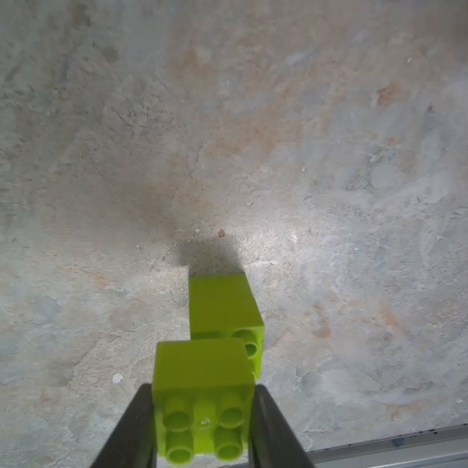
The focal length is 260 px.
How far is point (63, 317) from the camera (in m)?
0.143
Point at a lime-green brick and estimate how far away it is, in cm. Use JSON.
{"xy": [204, 382], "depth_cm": 7.7}
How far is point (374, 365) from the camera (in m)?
0.183
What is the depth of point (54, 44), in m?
0.089
